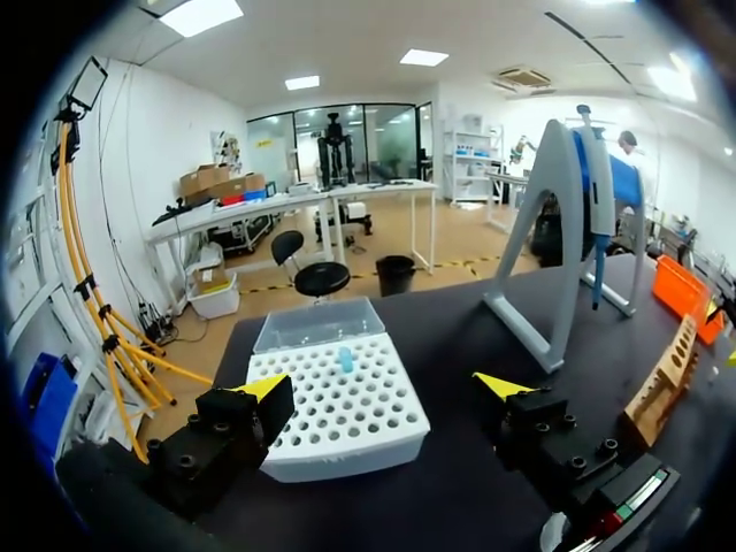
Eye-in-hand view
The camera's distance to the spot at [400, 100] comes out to 4420 millimetres.
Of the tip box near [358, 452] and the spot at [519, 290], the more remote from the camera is the spot at [519, 290].
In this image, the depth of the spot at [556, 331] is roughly 218 millimetres.
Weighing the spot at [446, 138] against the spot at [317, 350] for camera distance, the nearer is the spot at [317, 350].
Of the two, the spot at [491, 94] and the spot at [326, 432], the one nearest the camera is the spot at [326, 432].
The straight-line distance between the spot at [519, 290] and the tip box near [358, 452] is 378 millimetres.
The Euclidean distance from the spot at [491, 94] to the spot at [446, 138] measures 1561 millimetres.
